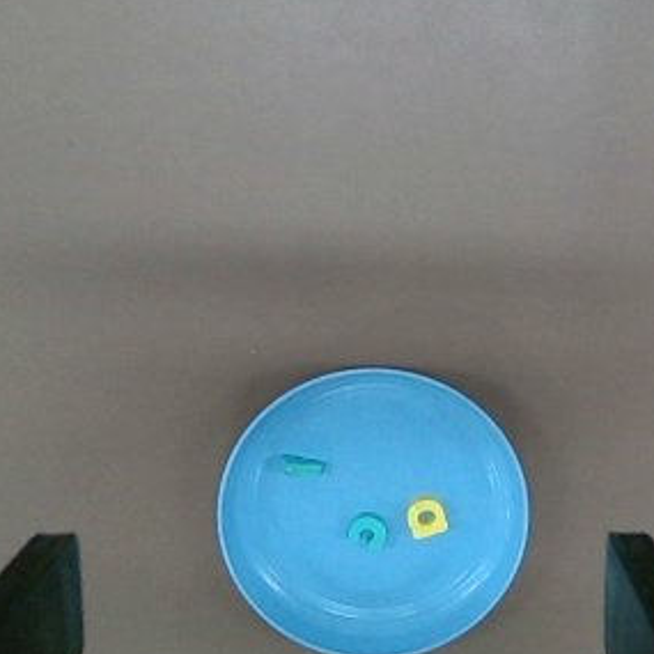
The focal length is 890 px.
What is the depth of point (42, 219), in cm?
56.2
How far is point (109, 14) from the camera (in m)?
0.545
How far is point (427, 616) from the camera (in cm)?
58.3
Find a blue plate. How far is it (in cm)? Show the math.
Position in the image: (356, 572)
Edge pixels: (219, 514), (526, 514)
Size in the image = 526 - 219 = 307 px
True size ≈ 19.6 cm
Distance = focal length × true size / size in the image = 890 × 19.6 / 307 = 56.8 cm
